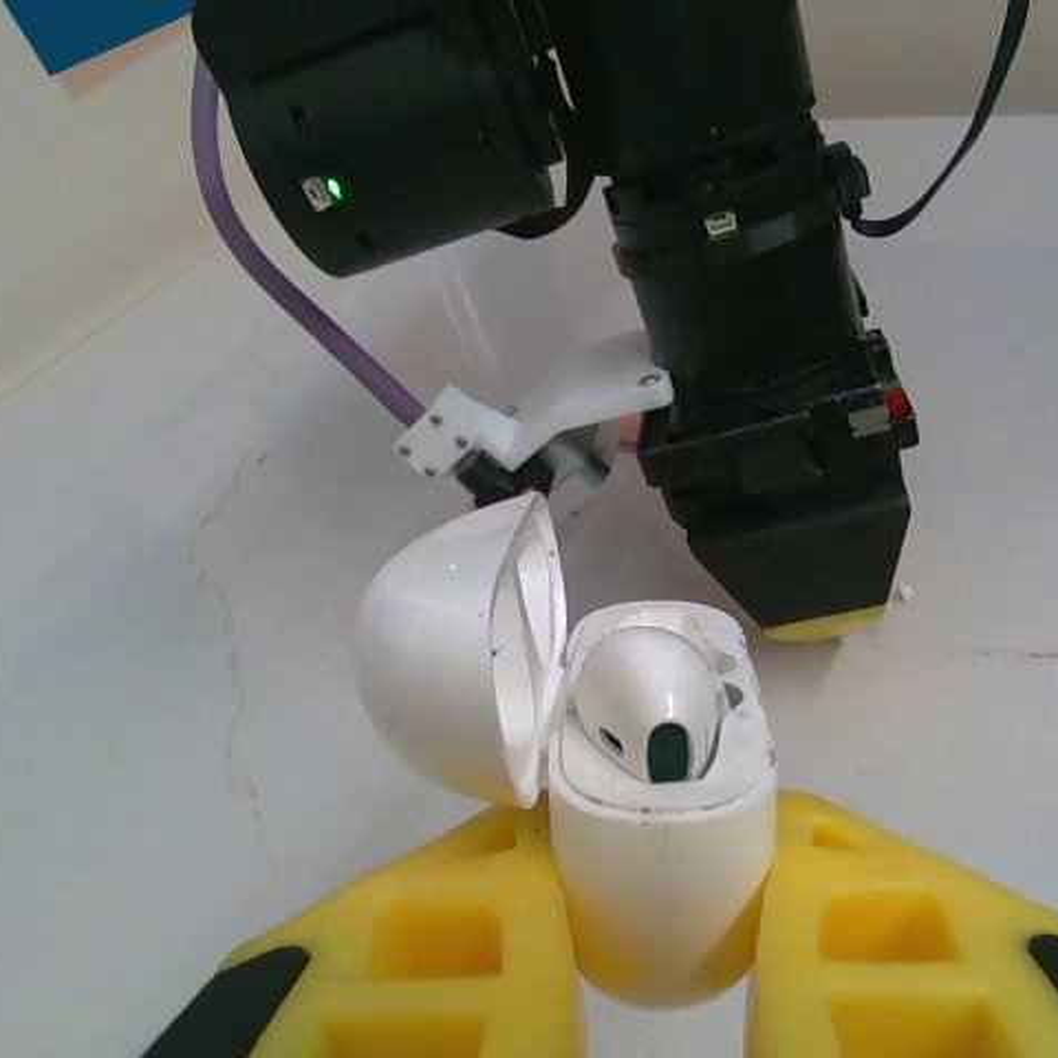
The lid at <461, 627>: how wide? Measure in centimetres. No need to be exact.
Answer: 2
